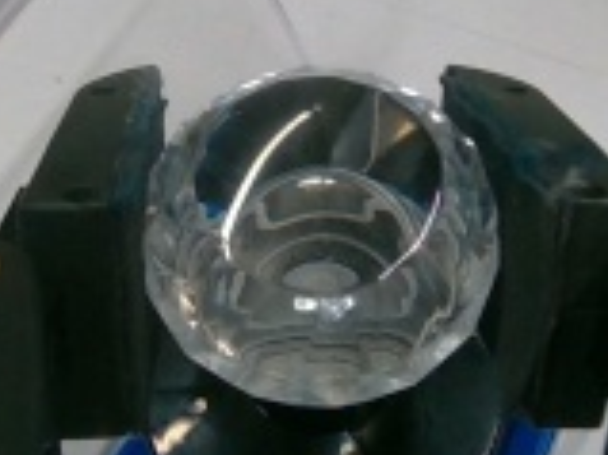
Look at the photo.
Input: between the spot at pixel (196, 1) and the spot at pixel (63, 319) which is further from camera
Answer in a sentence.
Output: The more distant is the spot at pixel (196, 1).
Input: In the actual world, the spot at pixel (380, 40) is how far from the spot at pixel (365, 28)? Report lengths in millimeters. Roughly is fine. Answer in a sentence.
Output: I'd say 6 mm.
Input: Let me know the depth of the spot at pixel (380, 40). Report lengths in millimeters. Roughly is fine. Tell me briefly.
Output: About 250 mm from the camera.
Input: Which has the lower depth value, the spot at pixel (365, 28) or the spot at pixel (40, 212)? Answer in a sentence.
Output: I'd say the spot at pixel (40, 212).
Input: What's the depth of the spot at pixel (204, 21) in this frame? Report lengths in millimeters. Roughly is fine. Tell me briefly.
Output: Close to 255 mm.
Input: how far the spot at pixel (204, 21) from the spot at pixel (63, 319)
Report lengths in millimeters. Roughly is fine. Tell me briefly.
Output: approx 190 mm
